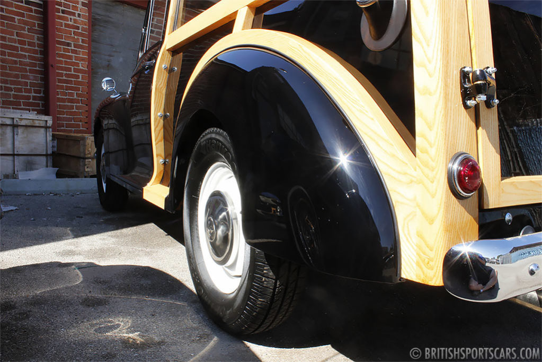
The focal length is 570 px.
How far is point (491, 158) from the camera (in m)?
1.066
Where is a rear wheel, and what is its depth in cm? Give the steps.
Pixel: (225, 248)
Edge pixels: (196, 144), (259, 332)
Size in pixels = √((259 − 196)² + (332 − 144)²) = 198 px
Real size ≈ 47.7 cm
Distance from the camera = focal length × real size ÷ size in pixels = 570 × 47.7 ÷ 198 = 137.3 cm
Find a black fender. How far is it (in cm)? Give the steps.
Pixel: (292, 165)
Edge pixels: (207, 65), (390, 281)
Size in pixels = √((390 − 207)² + (281 − 65)²) = 283 px
Real size ≈ 54.5 cm
Distance from the camera = focal length × real size ÷ size in pixels = 570 × 54.5 ÷ 283 = 109.8 cm
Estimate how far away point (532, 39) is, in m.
1.219
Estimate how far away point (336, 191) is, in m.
1.040
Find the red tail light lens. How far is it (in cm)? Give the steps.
Pixel: (464, 175)
Edge pixels: (462, 152), (465, 198)
Size in pixels = √((465 − 462)² + (198 − 152)²) = 46 px
Real size ≈ 8.1 cm
Distance from the camera = focal length × real size ÷ size in pixels = 570 × 8.1 ÷ 46 = 100.4 cm
